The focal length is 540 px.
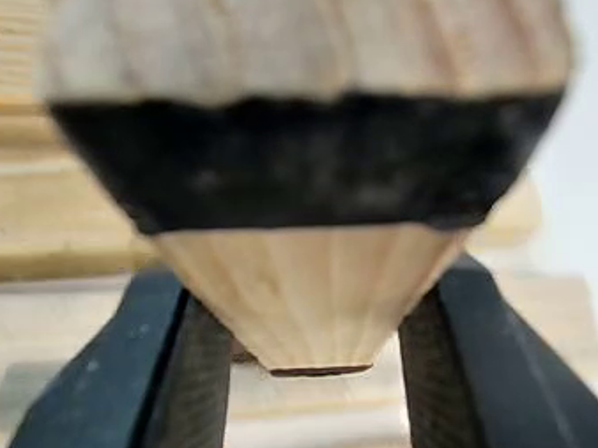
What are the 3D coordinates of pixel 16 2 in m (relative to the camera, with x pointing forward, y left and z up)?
(0.170, 0.086, 0.068)

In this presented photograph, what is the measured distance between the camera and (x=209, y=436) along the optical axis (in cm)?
7.5

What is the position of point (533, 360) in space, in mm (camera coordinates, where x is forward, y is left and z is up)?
(61, -27, -16)

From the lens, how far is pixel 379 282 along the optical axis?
5.9 centimetres

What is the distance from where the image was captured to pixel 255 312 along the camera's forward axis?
0.065m

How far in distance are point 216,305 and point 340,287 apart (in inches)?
0.59

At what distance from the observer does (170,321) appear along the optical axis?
0.069 m

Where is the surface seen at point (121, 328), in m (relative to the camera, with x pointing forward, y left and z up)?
(0.070, 0.022, -0.013)

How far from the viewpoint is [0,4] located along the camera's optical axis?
0.553ft

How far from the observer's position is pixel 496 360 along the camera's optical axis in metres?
0.061

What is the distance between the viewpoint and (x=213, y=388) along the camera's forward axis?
7.7 centimetres

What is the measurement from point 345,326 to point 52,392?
0.113 ft

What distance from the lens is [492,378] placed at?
60 mm

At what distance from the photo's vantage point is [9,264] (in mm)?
148
